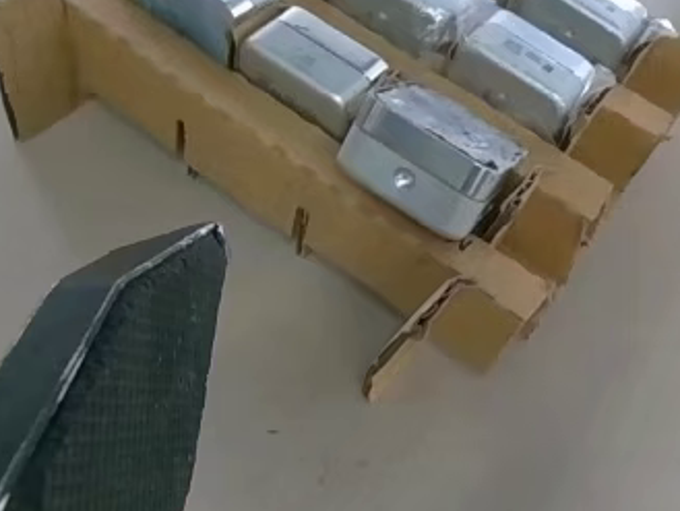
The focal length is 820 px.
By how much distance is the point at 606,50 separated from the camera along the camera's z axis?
0.266m

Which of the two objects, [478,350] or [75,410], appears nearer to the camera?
[75,410]

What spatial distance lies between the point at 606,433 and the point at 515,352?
0.035m

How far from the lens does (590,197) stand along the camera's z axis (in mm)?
233

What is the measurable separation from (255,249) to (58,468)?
18.9 centimetres

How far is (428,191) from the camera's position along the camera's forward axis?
21.5 cm

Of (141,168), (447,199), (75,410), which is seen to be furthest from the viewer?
(141,168)

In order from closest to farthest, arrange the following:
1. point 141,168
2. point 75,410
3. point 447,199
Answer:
1. point 75,410
2. point 447,199
3. point 141,168

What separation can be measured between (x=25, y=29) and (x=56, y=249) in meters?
0.065

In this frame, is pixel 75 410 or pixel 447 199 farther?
pixel 447 199

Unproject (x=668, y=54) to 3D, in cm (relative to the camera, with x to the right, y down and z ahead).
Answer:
(11.2, -6.9, 26.5)

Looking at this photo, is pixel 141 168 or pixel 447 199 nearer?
pixel 447 199

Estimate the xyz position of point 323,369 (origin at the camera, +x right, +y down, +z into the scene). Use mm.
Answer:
(-4, 31, 234)

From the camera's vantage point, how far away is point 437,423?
9.01 inches

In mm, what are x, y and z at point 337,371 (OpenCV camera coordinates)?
(0, 32, 234)

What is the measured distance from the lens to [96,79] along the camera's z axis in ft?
0.873

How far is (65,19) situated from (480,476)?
0.596 ft

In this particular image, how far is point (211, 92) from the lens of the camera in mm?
242

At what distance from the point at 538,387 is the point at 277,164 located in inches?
3.92

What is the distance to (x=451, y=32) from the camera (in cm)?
25.3

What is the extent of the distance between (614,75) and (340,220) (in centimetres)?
11.0

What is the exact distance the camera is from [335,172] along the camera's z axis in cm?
23.2

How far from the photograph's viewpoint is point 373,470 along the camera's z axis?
0.718 ft
